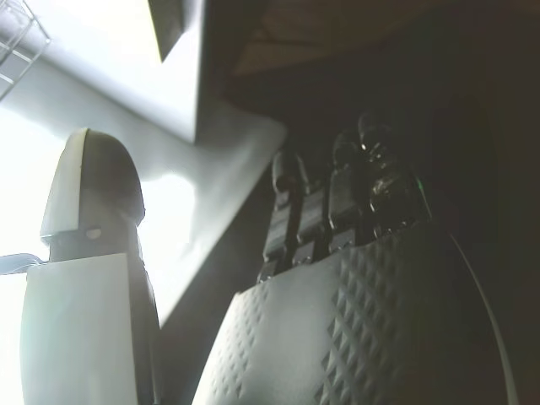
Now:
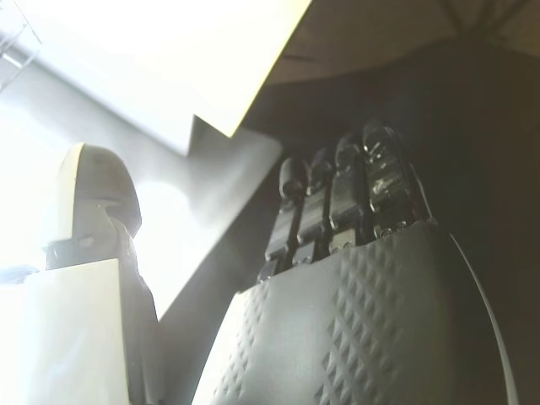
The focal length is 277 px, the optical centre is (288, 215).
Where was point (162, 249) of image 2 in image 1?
[174, 235]
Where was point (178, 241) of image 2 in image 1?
[189, 227]
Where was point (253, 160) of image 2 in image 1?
[258, 145]
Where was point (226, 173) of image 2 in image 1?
[232, 158]
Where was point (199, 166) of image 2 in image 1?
[206, 152]
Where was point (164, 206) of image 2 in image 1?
[174, 193]
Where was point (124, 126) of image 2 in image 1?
[131, 117]
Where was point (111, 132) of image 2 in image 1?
[119, 123]
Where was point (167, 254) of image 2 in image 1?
[179, 240]
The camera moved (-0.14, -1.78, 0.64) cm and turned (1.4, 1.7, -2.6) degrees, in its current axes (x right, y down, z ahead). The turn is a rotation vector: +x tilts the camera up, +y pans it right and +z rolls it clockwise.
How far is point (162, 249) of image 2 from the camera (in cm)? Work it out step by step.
Same point in image 1: (174, 235)
Lens distortion: small
Corrected for the turn = (174, 235) rotated by (-1.4, -1.7, 2.6) degrees = (163, 237)
Parallax in y = 237 - 249 = -12 px
Pixels from centre = 237 - 215 = 22 px
Depth = (focal length · move down - pixels from centre · move ahead) / parallax = (277 · (-1.78) - 22 · 0.64) / (-12) = (-493.06 - 14.08) / (-12) = -507.14 / (-12) = 42.3 cm
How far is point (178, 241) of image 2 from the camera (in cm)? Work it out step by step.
Same point in image 1: (189, 227)
Lens distortion: small
Corrected for the turn = (189, 227) rotated by (-1.4, -1.7, 2.6) degrees = (179, 229)
Parallax in y = 229 - 241 = -12 px
Pixels from centre = 229 - 215 = 14 px
Depth = (focal length · move down - pixels from centre · move ahead) / parallax = (277 · (-1.78) - 14 · 0.64) / (-12) = (-493.06 - 8.96) / (-12) = -502.02 / (-12) = 41.8 cm
